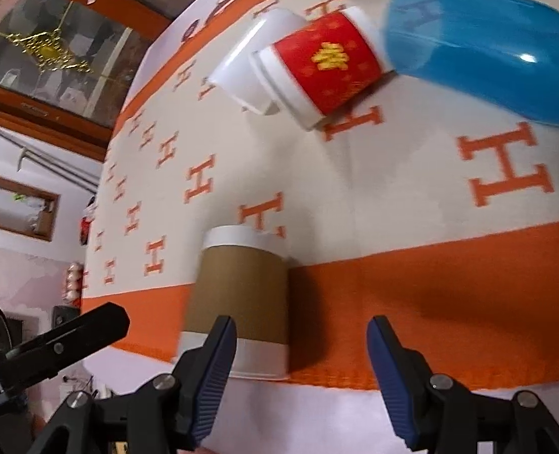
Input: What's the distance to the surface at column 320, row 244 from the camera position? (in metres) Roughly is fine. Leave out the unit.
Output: 0.19
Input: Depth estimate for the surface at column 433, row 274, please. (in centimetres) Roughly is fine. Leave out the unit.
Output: 14
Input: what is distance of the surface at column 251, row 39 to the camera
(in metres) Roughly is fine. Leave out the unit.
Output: 0.22
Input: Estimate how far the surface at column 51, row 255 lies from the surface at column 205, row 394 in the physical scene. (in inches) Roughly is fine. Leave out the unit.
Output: 70
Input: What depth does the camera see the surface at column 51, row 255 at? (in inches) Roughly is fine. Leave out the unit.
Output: 53
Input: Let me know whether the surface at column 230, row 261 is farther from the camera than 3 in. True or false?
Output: true
